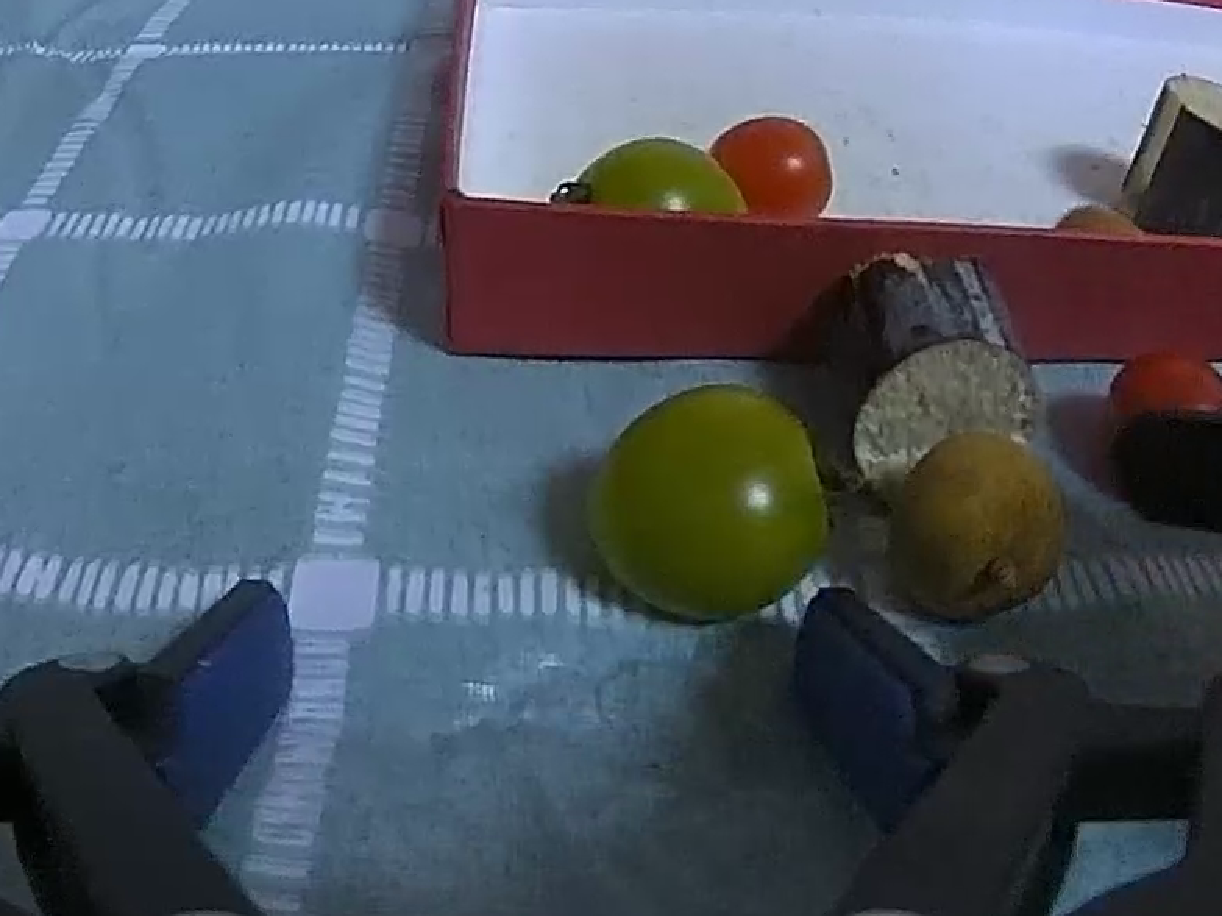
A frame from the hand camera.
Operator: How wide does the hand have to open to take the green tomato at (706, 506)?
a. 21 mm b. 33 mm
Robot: b
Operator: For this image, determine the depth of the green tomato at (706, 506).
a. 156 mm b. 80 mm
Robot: a
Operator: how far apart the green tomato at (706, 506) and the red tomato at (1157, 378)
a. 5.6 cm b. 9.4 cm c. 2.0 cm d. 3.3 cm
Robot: b
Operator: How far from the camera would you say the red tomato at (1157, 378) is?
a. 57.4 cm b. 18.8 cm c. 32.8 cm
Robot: b
